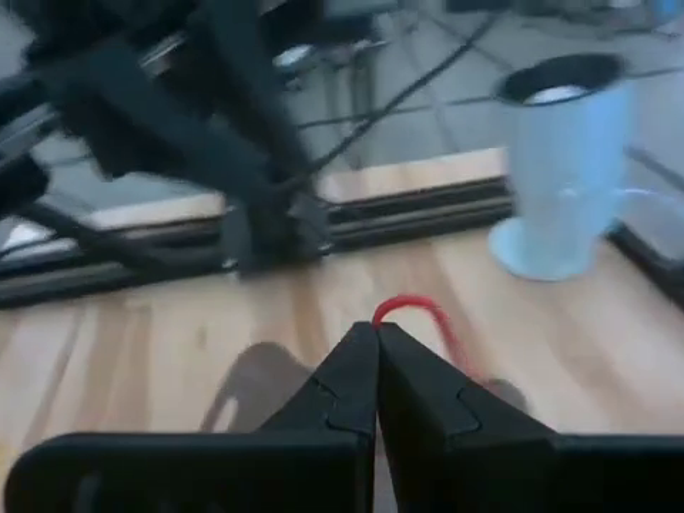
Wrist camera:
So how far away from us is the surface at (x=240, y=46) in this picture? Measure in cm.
17.6 cm.
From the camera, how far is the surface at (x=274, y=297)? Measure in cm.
48.8 cm.
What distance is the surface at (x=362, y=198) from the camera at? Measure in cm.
58.9 cm.
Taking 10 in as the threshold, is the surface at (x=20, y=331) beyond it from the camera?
Yes.
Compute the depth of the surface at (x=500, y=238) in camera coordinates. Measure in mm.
521 mm.
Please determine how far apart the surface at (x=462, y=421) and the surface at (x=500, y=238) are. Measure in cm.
48.8 cm.
